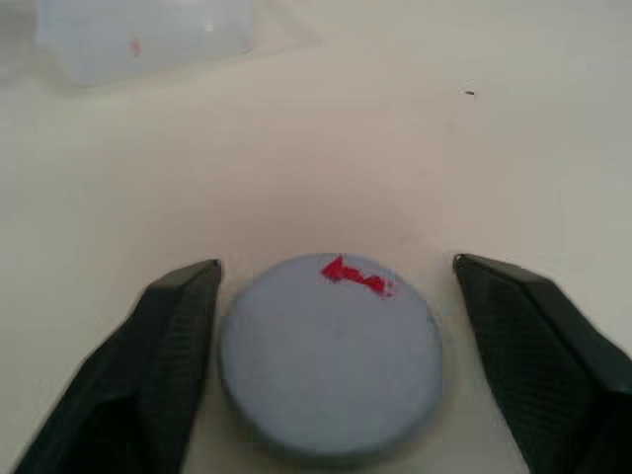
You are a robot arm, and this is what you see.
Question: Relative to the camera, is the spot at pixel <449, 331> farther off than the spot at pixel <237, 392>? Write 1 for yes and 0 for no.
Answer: 1

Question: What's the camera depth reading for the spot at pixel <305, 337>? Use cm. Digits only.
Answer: 7.9

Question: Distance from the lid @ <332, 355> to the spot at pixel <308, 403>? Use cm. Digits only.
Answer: 1.0

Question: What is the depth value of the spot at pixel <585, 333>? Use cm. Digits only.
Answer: 6.1

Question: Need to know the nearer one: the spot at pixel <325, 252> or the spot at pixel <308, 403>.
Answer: spot at pixel <308, 403>

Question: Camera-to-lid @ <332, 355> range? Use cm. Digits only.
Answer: 7.7

